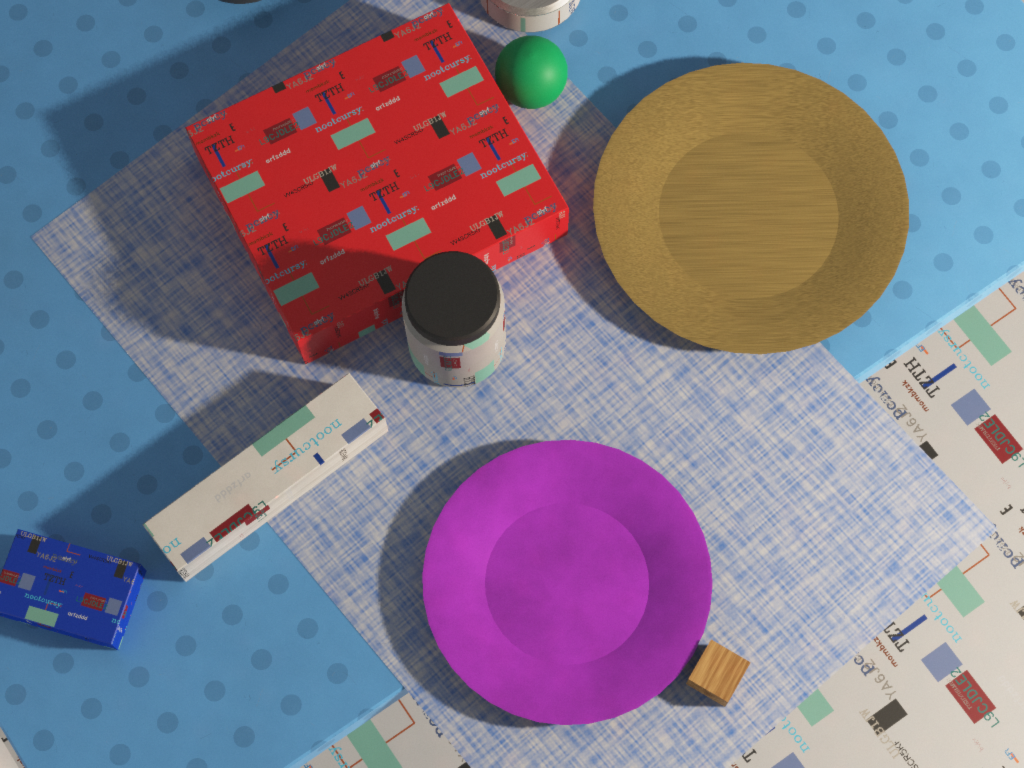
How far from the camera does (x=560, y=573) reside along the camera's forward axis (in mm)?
1376

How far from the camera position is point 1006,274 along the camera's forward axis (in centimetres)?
145.0

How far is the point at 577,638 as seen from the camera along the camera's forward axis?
1361mm

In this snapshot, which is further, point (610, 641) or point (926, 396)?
point (926, 396)

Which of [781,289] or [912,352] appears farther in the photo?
[912,352]

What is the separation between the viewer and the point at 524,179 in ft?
4.654

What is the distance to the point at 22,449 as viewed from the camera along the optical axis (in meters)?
1.413

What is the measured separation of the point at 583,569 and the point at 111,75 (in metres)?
0.547

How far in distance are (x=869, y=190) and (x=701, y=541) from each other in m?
0.310

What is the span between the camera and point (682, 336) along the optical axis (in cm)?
141.2

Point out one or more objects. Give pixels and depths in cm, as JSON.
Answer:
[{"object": "ball", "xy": [531, 72], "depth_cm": 144.5}, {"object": "box", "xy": [266, 477], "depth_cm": 136.6}]

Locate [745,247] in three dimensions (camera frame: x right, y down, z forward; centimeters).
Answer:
(17.9, -10.5, 145.3)

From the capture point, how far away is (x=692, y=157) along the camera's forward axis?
147.6 centimetres

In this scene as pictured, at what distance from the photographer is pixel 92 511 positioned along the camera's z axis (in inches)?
55.03

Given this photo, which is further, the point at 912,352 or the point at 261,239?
the point at 912,352

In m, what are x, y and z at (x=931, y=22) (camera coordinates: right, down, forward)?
(0.336, -0.289, 1.515)

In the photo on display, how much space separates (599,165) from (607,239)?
2.40 inches

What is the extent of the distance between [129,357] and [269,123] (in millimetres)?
207
